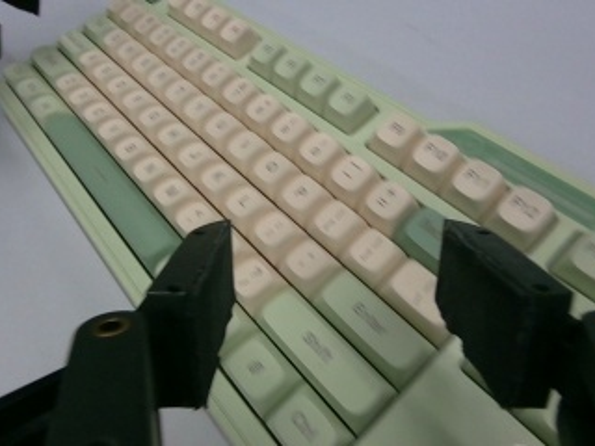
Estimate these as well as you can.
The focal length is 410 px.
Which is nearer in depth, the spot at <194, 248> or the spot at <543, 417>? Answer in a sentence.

Between the spot at <543, 417> and the spot at <194, 248>, the nearer to the camera turns out to be the spot at <194, 248>.

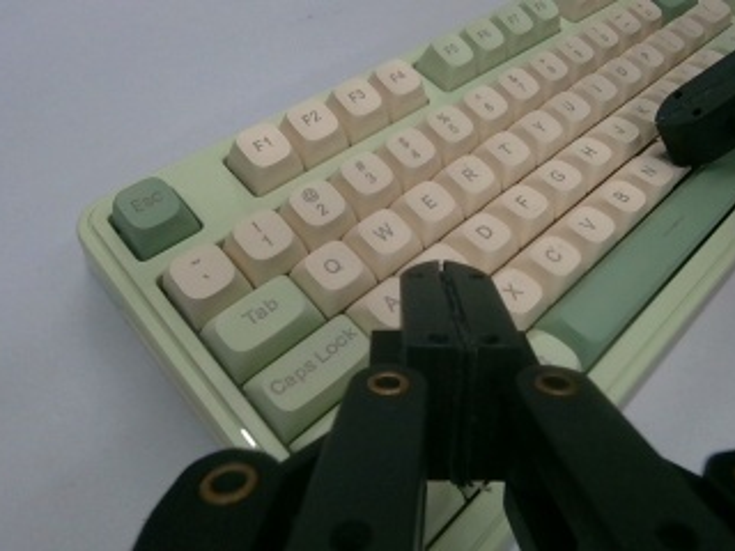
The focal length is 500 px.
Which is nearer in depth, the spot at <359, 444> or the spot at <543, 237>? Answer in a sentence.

Between the spot at <543, 237> and the spot at <359, 444>, the nearer to the camera turns out to be the spot at <359, 444>.

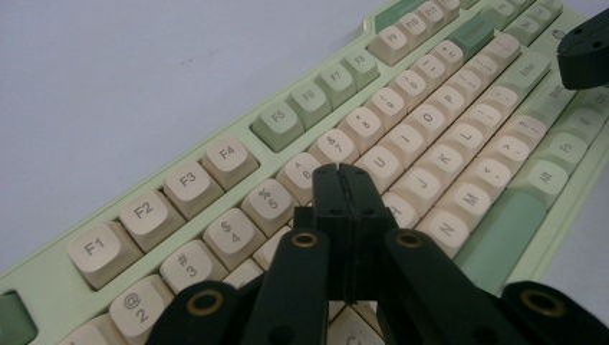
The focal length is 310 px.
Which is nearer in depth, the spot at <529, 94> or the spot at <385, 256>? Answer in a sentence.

Between the spot at <385, 256> and the spot at <529, 94>, the nearer to the camera turns out to be the spot at <385, 256>.

